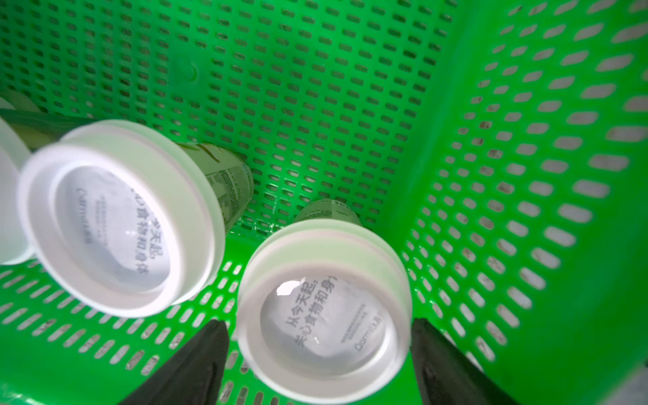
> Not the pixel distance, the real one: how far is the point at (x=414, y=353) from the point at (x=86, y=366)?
Approximately 140 mm.
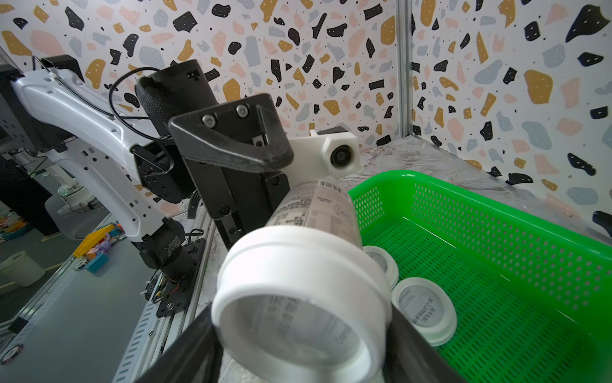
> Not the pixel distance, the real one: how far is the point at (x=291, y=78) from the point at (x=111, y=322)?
Approximately 743 mm.
